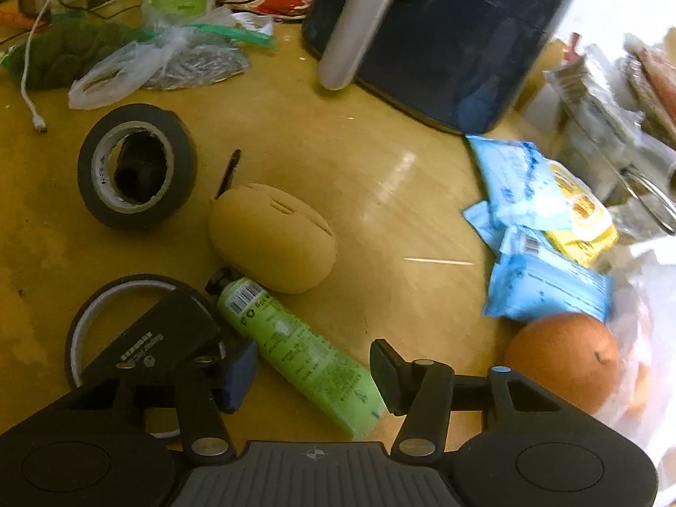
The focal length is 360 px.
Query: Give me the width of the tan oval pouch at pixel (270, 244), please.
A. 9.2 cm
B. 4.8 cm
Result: B. 4.8 cm
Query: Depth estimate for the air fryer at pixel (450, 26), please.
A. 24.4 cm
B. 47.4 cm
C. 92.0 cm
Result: A. 24.4 cm
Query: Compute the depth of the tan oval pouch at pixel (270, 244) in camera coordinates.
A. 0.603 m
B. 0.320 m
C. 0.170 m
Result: C. 0.170 m
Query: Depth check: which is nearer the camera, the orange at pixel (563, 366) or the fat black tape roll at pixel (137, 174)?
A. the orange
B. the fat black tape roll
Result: A. the orange
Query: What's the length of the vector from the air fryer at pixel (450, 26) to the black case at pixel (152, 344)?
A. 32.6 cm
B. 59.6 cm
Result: A. 32.6 cm
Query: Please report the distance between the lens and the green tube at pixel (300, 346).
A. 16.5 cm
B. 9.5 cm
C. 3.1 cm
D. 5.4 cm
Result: A. 16.5 cm
